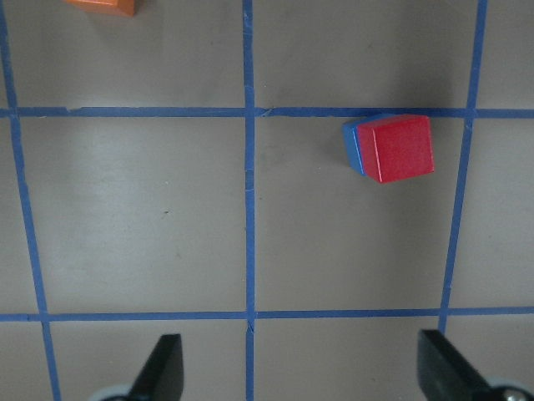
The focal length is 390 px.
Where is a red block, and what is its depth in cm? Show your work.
Location: (395, 144)
Opposite edges: (361, 154), (430, 142)
Span in pixels = √((430 - 361)² + (154 - 142)²) = 70 px
Physical span ≈ 6.0 cm
Distance from the camera = focal length × physical span / span in pixels = 390 × 6.0 / 70 = 33.4 cm
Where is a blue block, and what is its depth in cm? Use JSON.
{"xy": [349, 127], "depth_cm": 38.5}
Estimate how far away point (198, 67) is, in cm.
39.5
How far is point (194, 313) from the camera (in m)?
0.463
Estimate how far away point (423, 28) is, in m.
0.393
